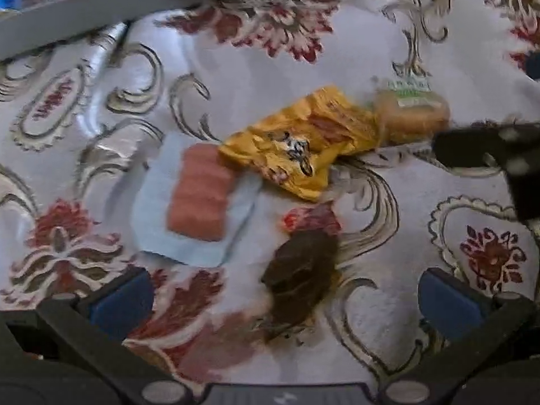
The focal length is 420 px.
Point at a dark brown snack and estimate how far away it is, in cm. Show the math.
Location: (299, 273)
Opposite edges: (267, 267), (323, 298)
Size in the image = √((323 - 267)² + (298 - 267)²) = 64 px
Physical size ≈ 2.8 cm
Depth = focal length · physical size / size in the image = 420 · 2.8 / 64 = 18.4 cm
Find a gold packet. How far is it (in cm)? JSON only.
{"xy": [293, 147], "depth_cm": 23.6}
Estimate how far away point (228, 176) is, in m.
0.23
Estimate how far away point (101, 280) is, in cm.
18.9
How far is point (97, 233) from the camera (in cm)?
20.6
